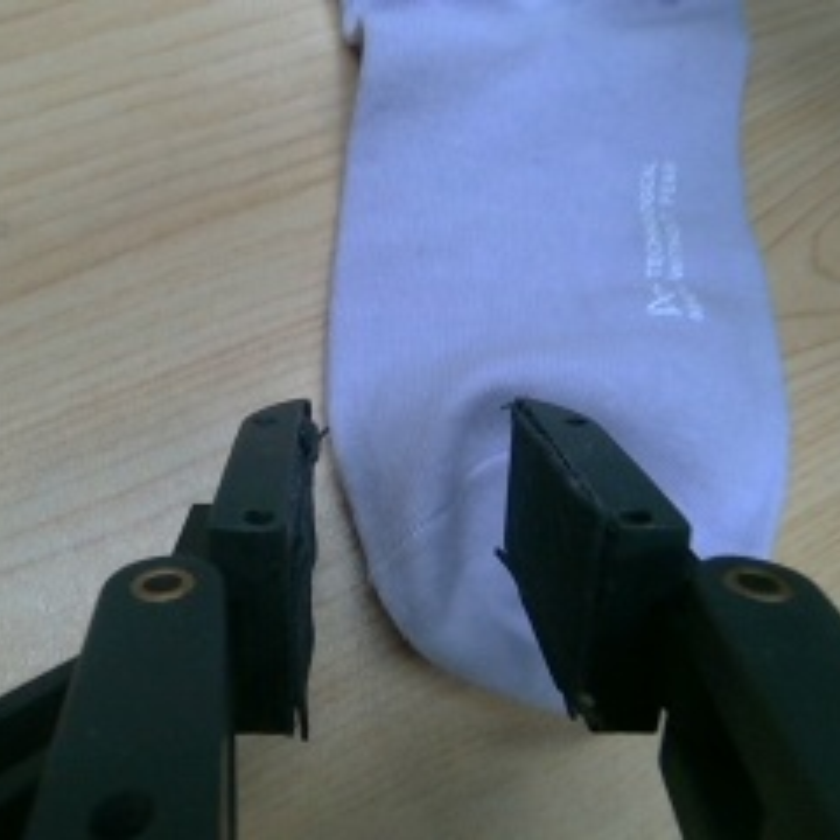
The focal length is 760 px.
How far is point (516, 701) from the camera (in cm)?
11.2
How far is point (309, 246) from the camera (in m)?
0.14
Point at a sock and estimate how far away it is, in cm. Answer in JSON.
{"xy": [551, 278], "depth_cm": 14.0}
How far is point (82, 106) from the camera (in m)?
0.15
